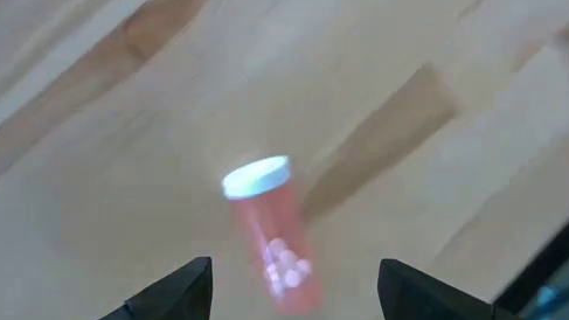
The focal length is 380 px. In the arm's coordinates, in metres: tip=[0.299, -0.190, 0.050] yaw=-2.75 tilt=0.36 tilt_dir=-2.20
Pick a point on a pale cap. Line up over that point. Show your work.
Pale cap: at (256, 178)
Where the gripper would land: (247, 230)
Offset right in the image: about 0.005 m
Offset up in the image: about 0.024 m
Image right, in the arm's axes = (cos(yaw), sin(yaw)) = (cos(-2.75), sin(-2.75)) = (-0.924, -0.382)
Image up, in the arm's axes = (-sin(yaw), cos(yaw)) = (0.382, -0.924)
Move = offset right * image right + offset up * image up = 0.005 * (-0.924, -0.382) + 0.024 * (0.382, -0.924) = (0.005, -0.024) m
Target = tip + move = (0.299, -0.190) + (0.005, -0.024) = (0.304, -0.214) m
Length of the move = sqrt(0.005^2 + (-0.024)^2) = 0.025 m
Lined up before moving (within 0.02 m)? 0.025 >= 0.02, so no
